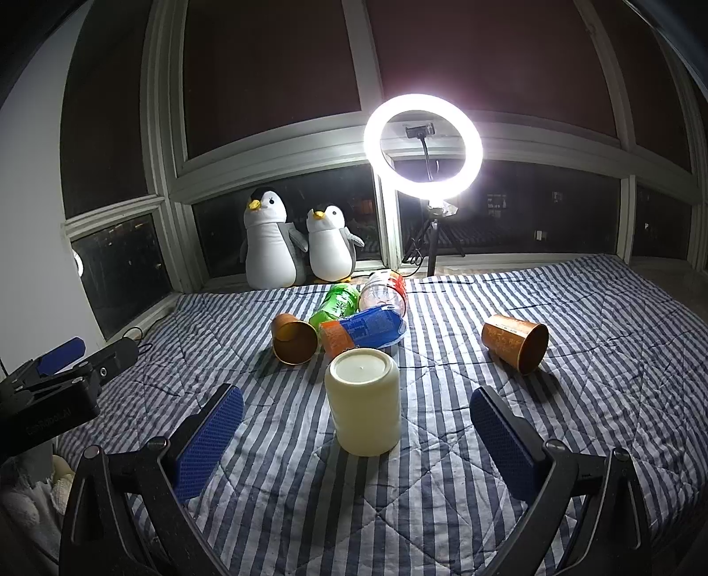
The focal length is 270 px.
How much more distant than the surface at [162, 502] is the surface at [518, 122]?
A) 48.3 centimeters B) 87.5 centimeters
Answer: A) 48.3 centimeters
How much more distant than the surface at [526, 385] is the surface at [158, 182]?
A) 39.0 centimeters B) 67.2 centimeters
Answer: A) 39.0 centimeters
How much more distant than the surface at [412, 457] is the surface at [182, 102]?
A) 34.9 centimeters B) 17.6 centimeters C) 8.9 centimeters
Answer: A) 34.9 centimeters
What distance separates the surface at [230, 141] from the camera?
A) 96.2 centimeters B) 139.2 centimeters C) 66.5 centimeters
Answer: C) 66.5 centimeters
